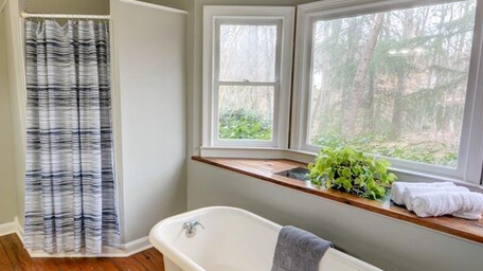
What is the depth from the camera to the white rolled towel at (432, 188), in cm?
165.2
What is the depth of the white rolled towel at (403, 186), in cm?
171.3
